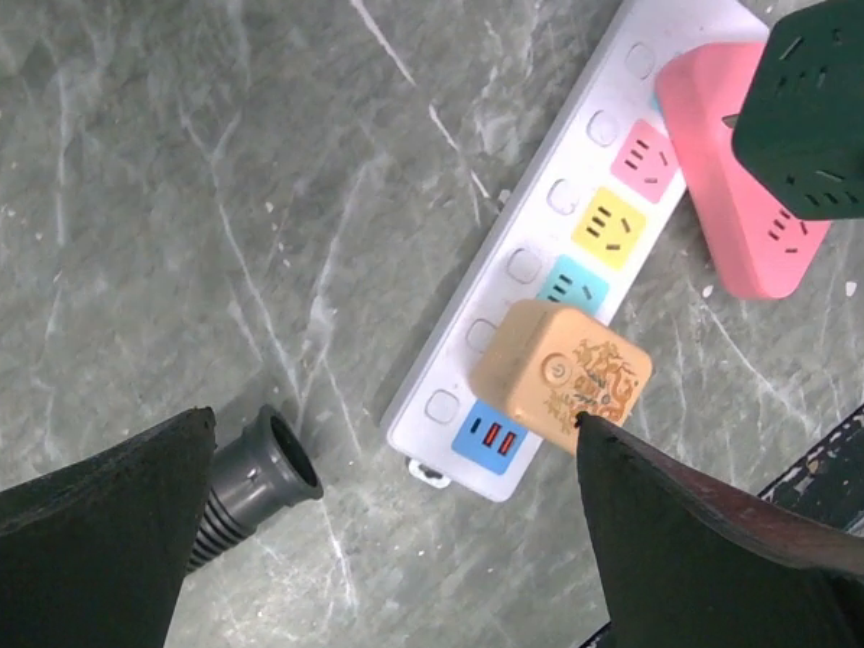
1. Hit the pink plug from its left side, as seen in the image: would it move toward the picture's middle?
no
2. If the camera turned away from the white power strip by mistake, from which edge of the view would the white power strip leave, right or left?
right
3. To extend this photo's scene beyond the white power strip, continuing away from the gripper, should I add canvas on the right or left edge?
right
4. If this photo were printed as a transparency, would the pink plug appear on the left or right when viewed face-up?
right
